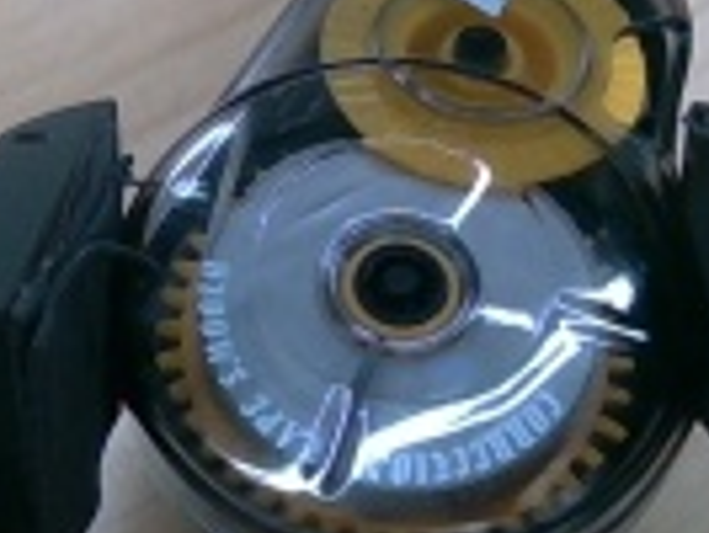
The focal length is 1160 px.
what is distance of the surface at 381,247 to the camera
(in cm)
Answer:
It's 8.7 centimetres away.
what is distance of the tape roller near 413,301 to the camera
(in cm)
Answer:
It's 8.6 centimetres away.
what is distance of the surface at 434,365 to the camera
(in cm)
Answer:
It's 8.5 centimetres away.
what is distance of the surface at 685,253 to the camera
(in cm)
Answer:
It's 9.4 centimetres away.
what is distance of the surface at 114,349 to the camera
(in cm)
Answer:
It's 9.1 centimetres away.
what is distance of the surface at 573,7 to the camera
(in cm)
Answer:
It's 9.6 centimetres away.
